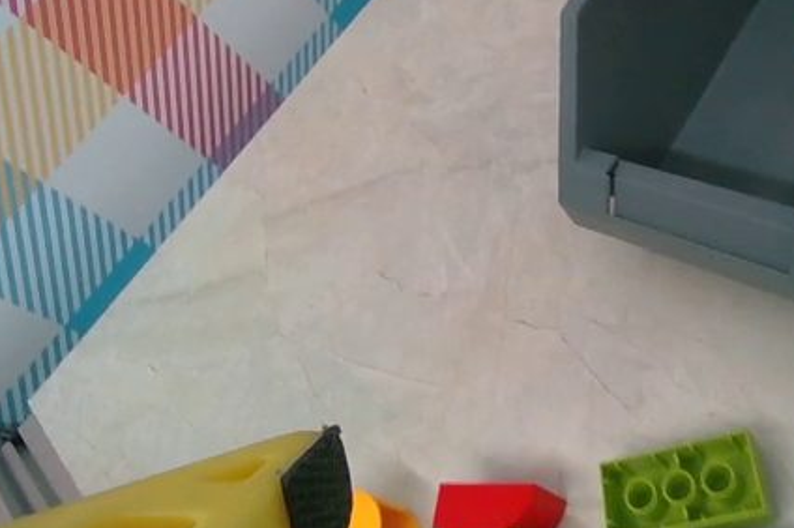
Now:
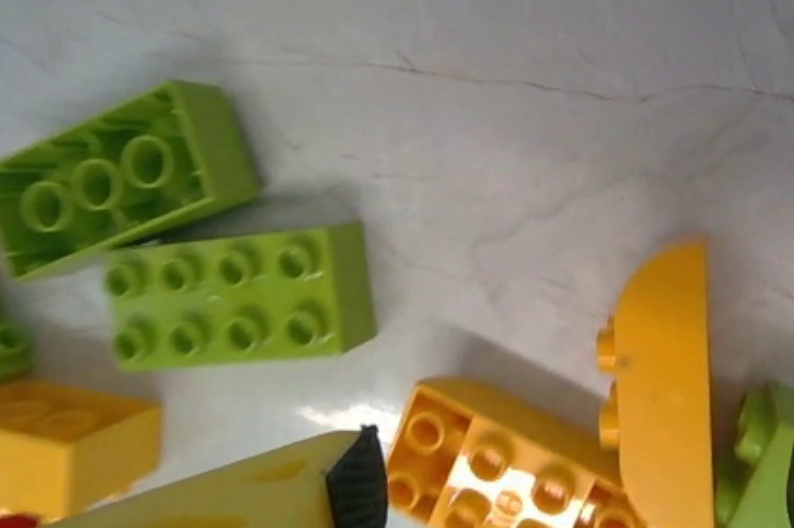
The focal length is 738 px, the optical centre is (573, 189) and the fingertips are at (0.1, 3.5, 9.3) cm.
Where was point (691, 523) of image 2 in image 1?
out of view
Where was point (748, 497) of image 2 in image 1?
out of view
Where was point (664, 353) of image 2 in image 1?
out of view
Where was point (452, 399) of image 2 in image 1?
out of view
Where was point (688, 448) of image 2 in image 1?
out of view
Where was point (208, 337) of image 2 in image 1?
out of view
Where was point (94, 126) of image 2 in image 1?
[684, 449]
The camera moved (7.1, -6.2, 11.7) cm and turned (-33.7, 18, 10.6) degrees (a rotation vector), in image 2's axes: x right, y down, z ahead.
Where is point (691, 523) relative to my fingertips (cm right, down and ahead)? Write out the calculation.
Same point in image 1: out of view, so can't triangulate
Depth ≈ 15.0 cm
Right of the camera = (x - centre x) · depth / focal length = (691 - 573) · 15.0 / 738 = 2.4 cm
Down from the camera = (y - centre y) · depth / focal length = (523 - 189) · 15.0 / 738 = 6.8 cm
From the fingertips = (right, down, depth) - fingertips = (2.4, 6.8, 15.0) - (0.1, 3.5, 9.3) = (2.3, 3.3, 5.7) cm
Between the fingers? no
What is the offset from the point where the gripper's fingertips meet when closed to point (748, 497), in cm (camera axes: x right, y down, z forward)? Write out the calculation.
Same point in image 1: out of view, so can't triangulate
Depth ≈ 14.8 cm
Right of the camera = (x - centre x) · depth / focal length = (748 - 573) · 14.8 / 738 = 3.5 cm
Down from the camera = (y - centre y) · depth / focal length = (497 - 189) · 14.8 / 738 = 6.2 cm
From the fingertips = (right, down, depth) - fingertips = (3.5, 6.2, 14.8) - (0.1, 3.5, 9.3) = (3.4, 2.7, 5.5) cm
Between the fingers? no
